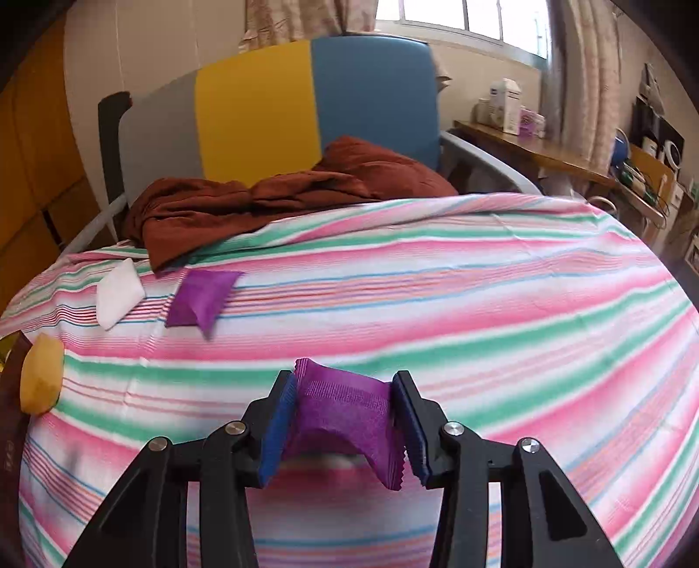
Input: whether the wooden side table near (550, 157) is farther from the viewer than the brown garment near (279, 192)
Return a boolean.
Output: True
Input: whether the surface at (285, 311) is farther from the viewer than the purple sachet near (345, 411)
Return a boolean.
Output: True
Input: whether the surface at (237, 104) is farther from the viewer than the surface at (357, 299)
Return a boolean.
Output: True
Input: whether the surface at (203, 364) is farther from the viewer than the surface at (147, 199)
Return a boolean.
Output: False
